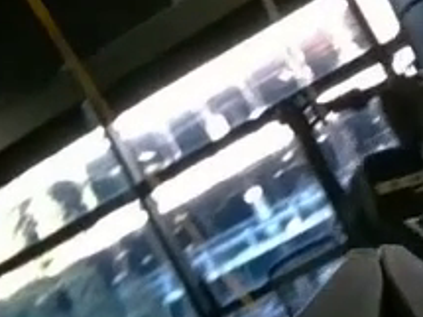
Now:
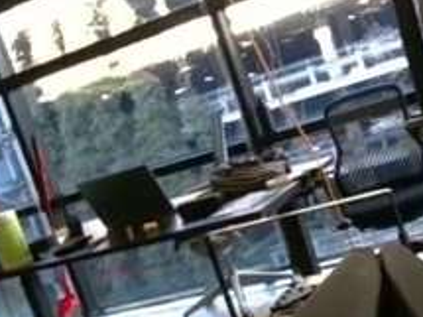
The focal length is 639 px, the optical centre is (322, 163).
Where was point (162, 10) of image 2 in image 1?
[90, 202]
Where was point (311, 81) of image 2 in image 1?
[251, 243]
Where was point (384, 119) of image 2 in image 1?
[328, 268]
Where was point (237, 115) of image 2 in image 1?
[180, 292]
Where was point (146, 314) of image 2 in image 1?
out of view
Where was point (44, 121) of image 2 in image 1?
out of view
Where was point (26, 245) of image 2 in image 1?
out of view
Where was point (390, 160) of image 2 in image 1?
hidden
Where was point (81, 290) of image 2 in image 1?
out of view
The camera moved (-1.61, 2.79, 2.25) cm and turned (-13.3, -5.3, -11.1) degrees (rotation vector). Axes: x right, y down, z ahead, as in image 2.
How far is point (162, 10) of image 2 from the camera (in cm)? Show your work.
Match in image 1: (90, 202)
Lens distortion: small
Corrected for the turn = (90, 202) rotated by (13.3, 5.3, 11.1) degrees = (162, 15)
Disparity in y = 15 - 10 = 5 px, too small to triangulate
Depth by eye ≈ 339.0 cm
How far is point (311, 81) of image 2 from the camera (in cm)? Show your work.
Match in image 1: (251, 243)
Lens distortion: small
Corrected for the turn = (251, 243) rotated by (13.3, 5.3, 11.1) degrees = (311, 85)
Disparity in y = 85 - 81 = 4 px, too small to triangulate
Depth by eye ≈ 329.2 cm
